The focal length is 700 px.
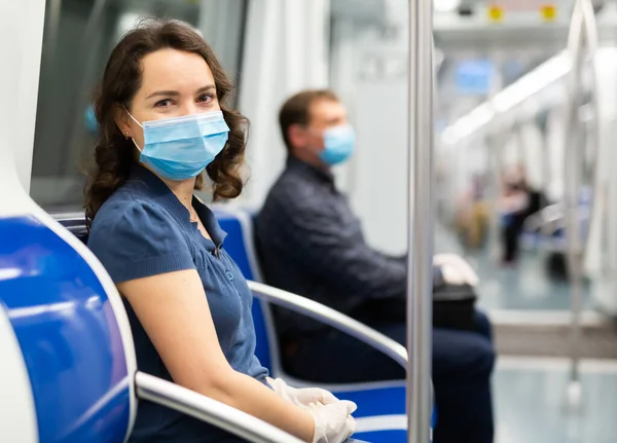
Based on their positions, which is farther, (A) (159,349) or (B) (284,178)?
(B) (284,178)

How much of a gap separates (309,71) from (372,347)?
228cm

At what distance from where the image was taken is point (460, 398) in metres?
2.22

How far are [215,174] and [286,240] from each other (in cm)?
75

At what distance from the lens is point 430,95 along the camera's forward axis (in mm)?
1032

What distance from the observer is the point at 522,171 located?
9930 mm

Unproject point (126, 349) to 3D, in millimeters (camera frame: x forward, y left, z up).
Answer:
(1075, 277, -196)

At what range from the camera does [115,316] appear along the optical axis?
107 cm

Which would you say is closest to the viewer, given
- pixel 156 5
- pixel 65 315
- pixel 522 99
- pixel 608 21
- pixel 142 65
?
pixel 65 315

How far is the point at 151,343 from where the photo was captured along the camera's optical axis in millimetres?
1160

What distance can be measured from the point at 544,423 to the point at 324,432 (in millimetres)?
2351

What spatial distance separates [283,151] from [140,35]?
8.50 ft

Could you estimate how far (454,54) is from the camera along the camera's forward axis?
592 centimetres

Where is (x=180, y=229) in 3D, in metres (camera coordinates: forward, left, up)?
(1.20, 0.22, -0.01)

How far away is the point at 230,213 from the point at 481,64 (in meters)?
6.18

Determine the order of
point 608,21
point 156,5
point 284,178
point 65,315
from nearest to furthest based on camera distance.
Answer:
1. point 65,315
2. point 284,178
3. point 156,5
4. point 608,21

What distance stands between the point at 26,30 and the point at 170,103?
0.30 meters

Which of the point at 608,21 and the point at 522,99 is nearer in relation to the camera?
the point at 608,21

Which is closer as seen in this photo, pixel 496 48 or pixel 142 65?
pixel 142 65

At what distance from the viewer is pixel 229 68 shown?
381 centimetres

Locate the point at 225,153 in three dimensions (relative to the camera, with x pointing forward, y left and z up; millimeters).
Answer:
(1432, 168, 138)

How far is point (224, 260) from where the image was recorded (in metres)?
1.31

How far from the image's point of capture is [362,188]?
15.4ft
